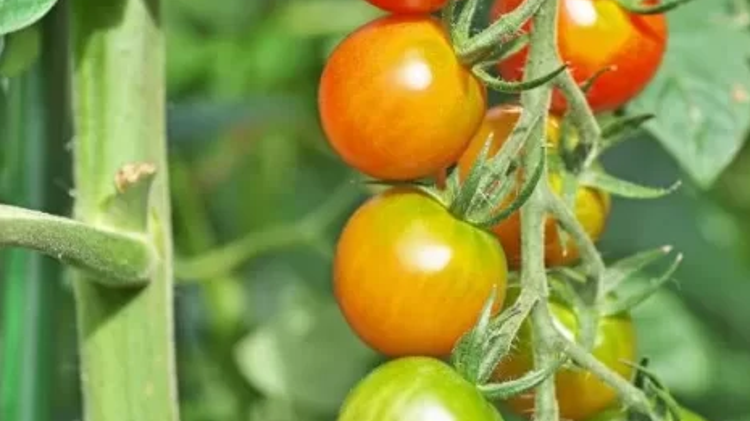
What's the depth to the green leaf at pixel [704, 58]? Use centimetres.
44 centimetres
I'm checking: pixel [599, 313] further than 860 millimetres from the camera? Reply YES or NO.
NO
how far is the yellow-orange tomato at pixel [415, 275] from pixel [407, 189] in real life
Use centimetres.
2 centimetres
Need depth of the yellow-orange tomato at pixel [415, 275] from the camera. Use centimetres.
34 centimetres
